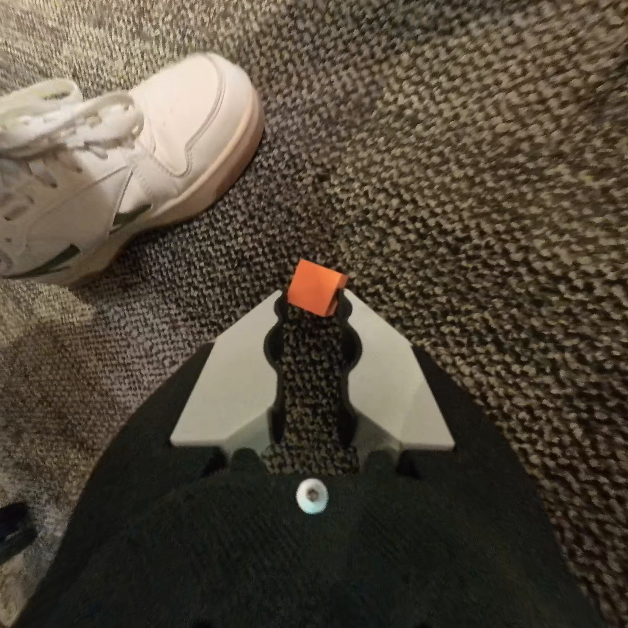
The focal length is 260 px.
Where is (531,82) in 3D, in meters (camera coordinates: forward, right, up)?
(0.147, 0.121, 0.129)

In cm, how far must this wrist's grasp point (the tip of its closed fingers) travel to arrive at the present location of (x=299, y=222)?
7.1

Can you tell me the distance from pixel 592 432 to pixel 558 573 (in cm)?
13.7

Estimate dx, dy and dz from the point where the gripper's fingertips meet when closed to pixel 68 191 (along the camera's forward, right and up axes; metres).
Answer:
(0.027, -0.167, 0.069)

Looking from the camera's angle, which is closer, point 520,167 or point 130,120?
point 520,167

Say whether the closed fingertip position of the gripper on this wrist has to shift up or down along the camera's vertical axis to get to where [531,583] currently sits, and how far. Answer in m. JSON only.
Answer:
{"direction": "down", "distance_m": 0.055}

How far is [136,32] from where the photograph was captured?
0.266 m

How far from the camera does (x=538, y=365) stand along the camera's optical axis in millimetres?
143

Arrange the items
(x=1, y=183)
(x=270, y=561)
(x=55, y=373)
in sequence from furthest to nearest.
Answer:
(x=55, y=373), (x=1, y=183), (x=270, y=561)

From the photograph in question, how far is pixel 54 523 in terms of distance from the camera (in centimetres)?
29.8

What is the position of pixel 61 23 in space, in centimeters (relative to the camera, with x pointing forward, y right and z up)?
(31.3, -30.0, 34.5)

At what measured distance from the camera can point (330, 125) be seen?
19.0 centimetres

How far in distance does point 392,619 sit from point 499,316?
15.4cm

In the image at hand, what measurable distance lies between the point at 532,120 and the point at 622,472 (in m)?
0.189

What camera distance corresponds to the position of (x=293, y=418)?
19.6 centimetres

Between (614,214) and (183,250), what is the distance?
0.290m

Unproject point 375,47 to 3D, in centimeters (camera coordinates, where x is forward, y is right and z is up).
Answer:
(17.9, 4.2, 18.1)

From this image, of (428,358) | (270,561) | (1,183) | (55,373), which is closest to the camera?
(270,561)

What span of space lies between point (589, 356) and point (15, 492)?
0.582 metres

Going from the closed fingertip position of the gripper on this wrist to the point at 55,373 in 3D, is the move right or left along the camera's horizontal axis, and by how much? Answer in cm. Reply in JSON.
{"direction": "left", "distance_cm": 29.7}

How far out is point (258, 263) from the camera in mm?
210

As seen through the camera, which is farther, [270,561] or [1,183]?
[1,183]

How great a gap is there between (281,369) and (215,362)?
0.388ft

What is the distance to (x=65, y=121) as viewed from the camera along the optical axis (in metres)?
0.167

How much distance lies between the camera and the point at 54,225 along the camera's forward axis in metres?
0.189

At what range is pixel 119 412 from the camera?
0.264m

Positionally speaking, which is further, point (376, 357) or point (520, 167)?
point (520, 167)
